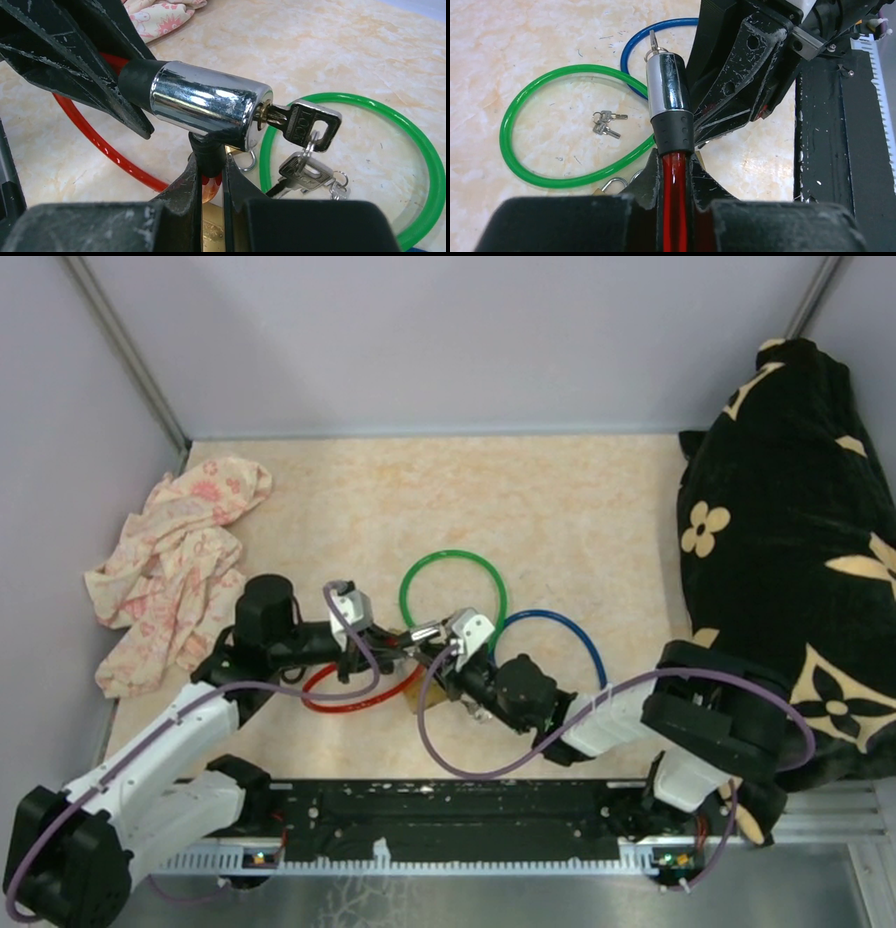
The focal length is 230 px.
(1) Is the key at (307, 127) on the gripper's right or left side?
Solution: Right
